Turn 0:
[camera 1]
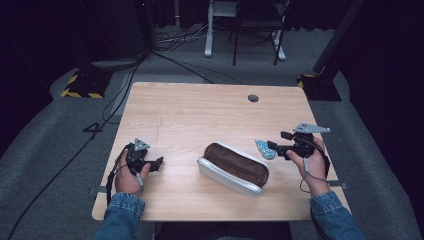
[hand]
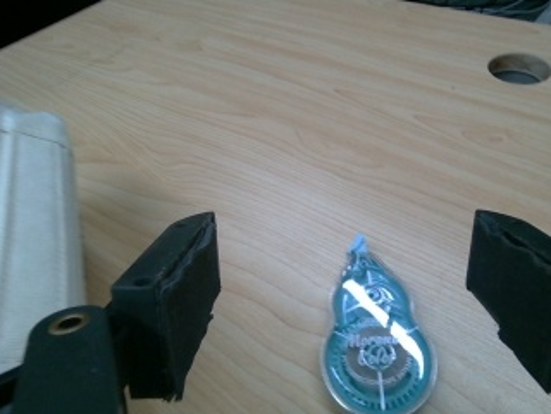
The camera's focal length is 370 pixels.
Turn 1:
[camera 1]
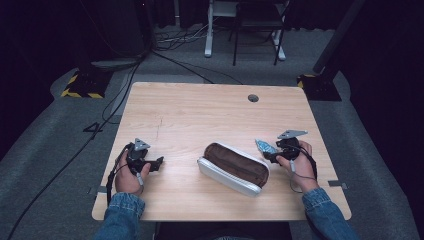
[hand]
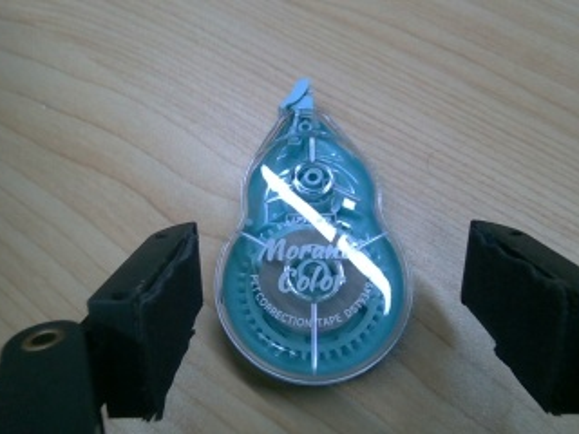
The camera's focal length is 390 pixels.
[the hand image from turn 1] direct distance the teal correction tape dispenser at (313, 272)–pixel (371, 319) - 0.8 in
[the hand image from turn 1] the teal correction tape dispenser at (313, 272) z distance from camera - 3.9 in
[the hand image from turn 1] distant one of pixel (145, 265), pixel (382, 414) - pixel (382, 414)
